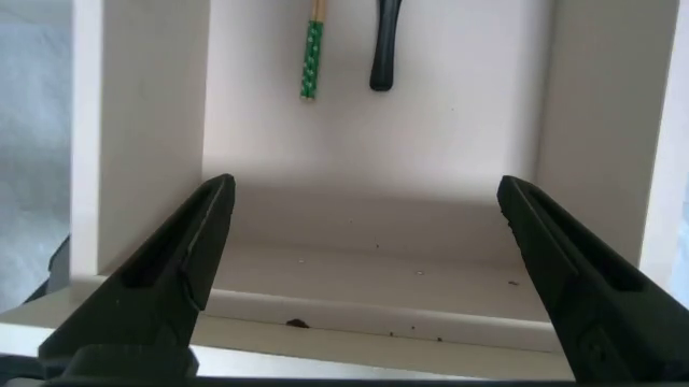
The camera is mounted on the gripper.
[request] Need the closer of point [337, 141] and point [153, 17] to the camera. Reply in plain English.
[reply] It looks like point [153, 17] is nearer.
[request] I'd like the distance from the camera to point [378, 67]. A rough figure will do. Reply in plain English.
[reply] About 13in from the camera.
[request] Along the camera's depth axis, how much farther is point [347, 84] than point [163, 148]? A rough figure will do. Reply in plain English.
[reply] Point [347, 84] is 2in farther back.
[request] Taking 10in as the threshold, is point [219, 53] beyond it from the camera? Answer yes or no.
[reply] yes
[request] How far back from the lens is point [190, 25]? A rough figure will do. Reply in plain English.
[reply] About 13in from the camera.
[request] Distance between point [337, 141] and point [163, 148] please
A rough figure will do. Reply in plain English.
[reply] approx 6in
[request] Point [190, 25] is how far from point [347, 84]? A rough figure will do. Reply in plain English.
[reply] They're about 6in apart.
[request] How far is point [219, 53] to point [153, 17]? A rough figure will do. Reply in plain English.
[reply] It's about 3in.
